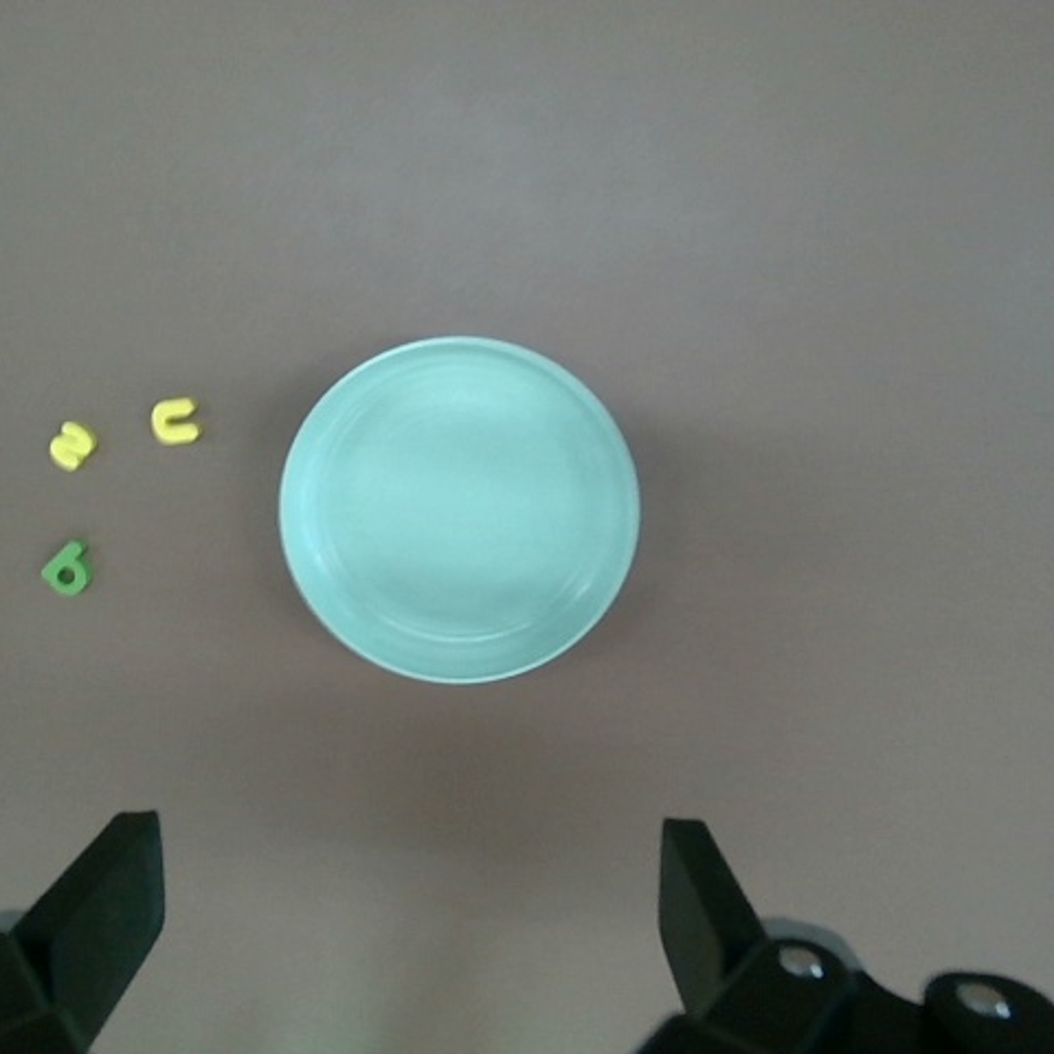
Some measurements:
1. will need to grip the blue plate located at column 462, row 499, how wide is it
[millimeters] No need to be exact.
197 mm
